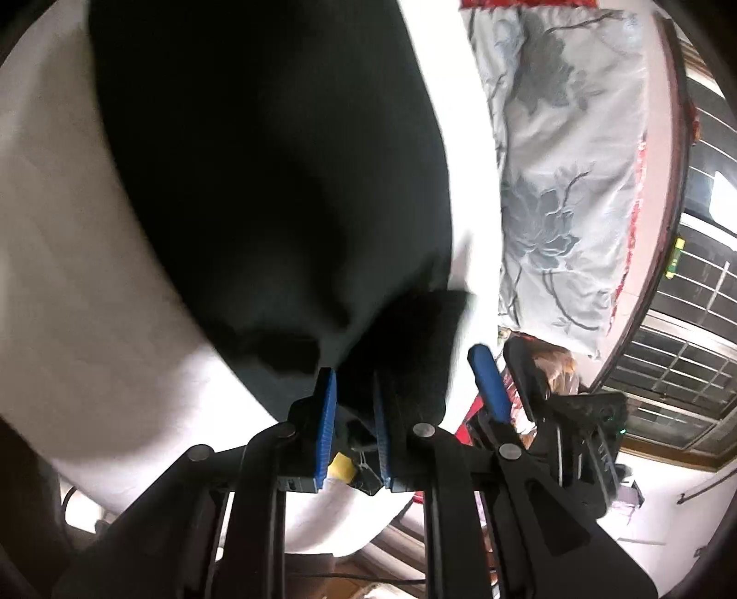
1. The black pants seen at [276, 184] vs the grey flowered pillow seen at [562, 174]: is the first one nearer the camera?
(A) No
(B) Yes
(B)
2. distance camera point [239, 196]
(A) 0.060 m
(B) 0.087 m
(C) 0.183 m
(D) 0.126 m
(B)
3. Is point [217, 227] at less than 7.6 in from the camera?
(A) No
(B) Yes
(B)
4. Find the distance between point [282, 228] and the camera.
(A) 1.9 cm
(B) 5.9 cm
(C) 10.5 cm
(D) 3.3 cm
(C)
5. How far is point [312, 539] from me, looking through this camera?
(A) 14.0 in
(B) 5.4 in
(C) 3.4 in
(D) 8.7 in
(D)
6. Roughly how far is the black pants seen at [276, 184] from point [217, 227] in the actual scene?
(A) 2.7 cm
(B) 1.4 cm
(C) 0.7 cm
(A)
